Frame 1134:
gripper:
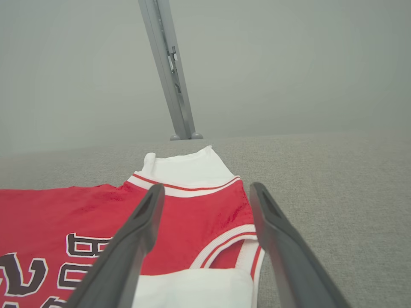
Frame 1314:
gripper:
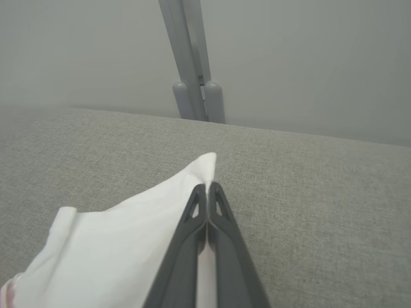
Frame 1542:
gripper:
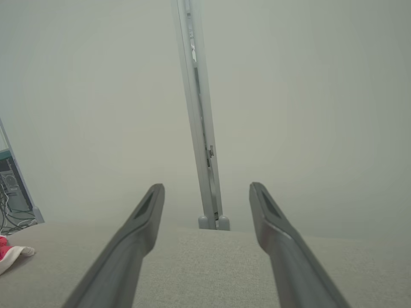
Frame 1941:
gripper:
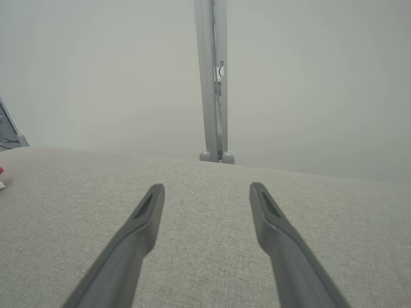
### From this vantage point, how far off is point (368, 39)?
428 millimeters

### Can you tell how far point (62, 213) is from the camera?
261 millimeters

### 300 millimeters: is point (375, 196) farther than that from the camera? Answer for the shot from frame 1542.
yes

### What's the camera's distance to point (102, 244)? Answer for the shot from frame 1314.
136 millimeters

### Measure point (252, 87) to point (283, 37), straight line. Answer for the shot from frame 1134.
136 millimeters

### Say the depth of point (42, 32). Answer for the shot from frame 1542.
761 millimeters

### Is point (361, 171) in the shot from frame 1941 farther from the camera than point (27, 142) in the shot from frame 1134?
no

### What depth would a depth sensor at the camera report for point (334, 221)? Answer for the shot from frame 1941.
228 millimeters

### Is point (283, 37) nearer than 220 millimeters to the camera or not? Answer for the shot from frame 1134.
no

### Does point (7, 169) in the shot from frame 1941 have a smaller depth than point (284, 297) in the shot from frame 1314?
no

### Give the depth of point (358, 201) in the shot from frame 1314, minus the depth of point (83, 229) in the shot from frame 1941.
-102 millimeters

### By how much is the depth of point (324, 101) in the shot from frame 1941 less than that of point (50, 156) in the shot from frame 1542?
417 millimeters

